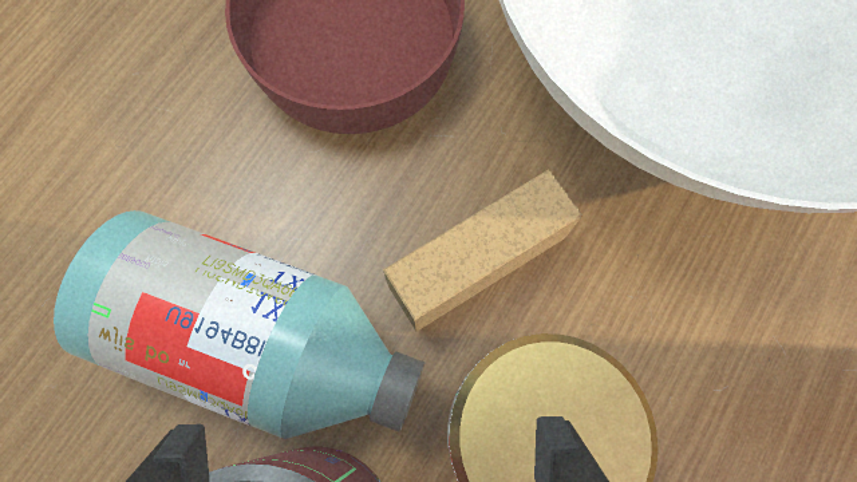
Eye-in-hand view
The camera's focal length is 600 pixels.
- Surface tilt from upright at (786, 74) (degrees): 90°
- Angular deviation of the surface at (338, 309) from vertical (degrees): 36°
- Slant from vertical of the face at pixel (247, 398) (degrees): 48°
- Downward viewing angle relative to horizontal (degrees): 74°
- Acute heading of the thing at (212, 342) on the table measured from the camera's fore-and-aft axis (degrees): 70°
